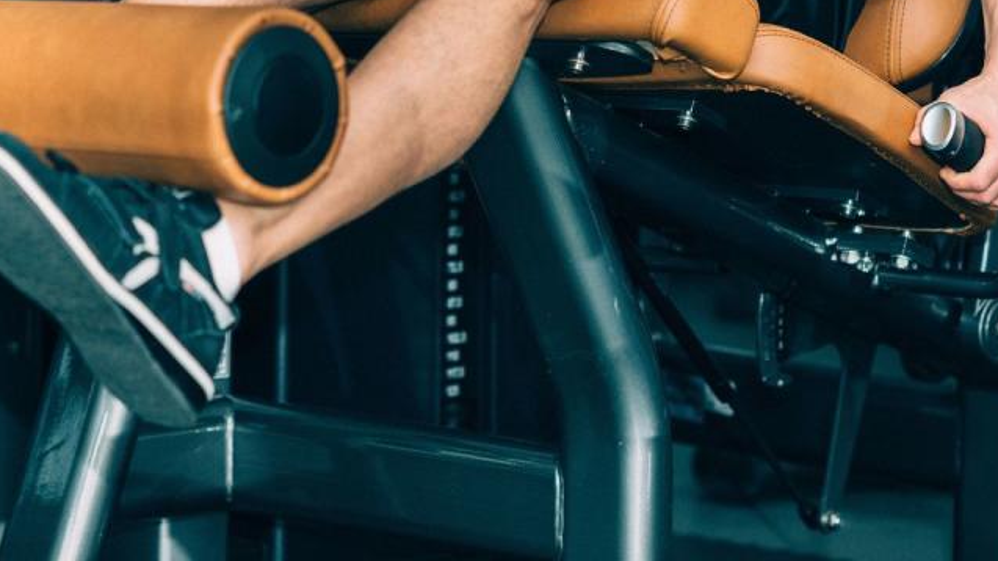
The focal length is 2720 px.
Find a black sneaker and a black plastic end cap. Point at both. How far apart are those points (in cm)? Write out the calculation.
Black sneaker: at (102, 268), depth ≈ 192.2 cm
Black plastic end cap: at (281, 105), depth ≈ 197.1 cm
Offset in the image plane ≈ 16.9 cm
Depth offset = 197.1 − 192.2 = 4.9 cm
Distance = √(offset in the image plane² + depth offset²) = √(16.9² + 4.9²) = 17.6 cm
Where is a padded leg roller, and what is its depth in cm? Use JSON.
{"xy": [66, 86], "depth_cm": 201.9}
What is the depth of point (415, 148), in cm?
211.5
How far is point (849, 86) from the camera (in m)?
2.376
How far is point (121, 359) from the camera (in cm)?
198.0
